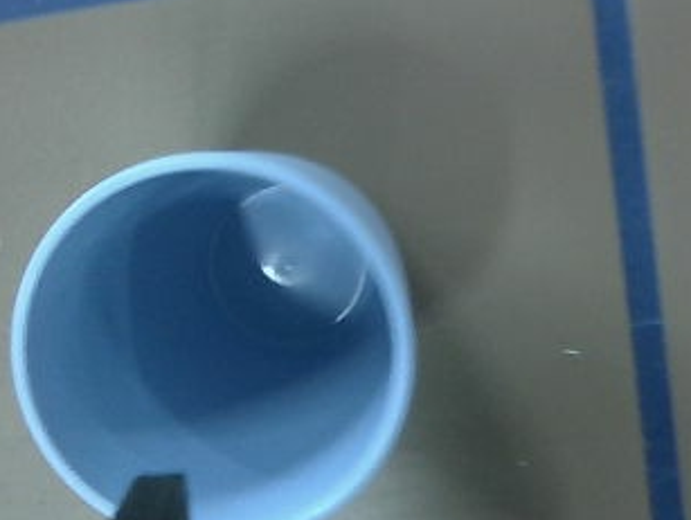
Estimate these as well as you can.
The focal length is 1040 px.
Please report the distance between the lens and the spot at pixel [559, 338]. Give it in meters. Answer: about 0.318 meters
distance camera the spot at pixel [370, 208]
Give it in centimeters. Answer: about 30.2 centimeters
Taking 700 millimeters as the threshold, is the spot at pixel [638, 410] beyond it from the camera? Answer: no
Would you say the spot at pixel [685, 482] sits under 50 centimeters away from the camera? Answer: yes
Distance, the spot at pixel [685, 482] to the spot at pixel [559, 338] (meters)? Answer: about 0.060 meters
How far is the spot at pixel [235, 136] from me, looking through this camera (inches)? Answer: about 12.5 inches
